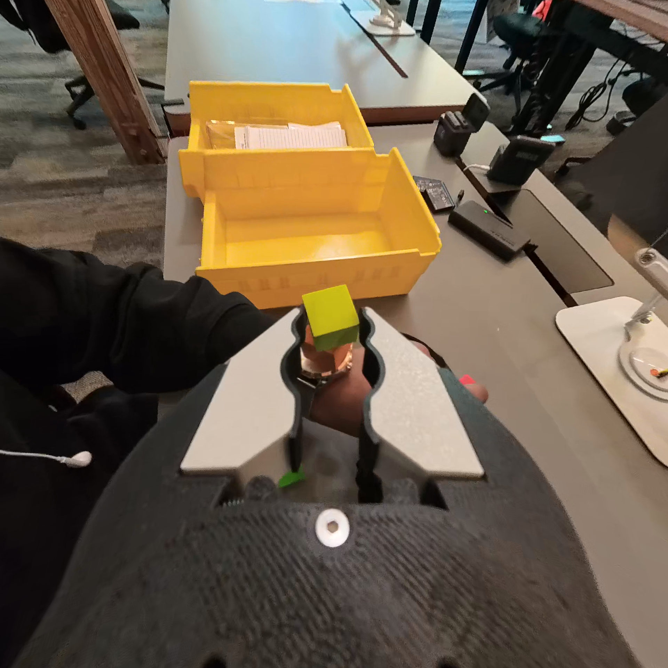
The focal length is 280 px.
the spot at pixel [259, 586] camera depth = 4.3 cm
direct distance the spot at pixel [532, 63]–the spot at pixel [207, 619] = 320.2 cm
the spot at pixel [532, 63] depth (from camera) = 204.6 cm
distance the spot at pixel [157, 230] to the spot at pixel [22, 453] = 147.5 cm
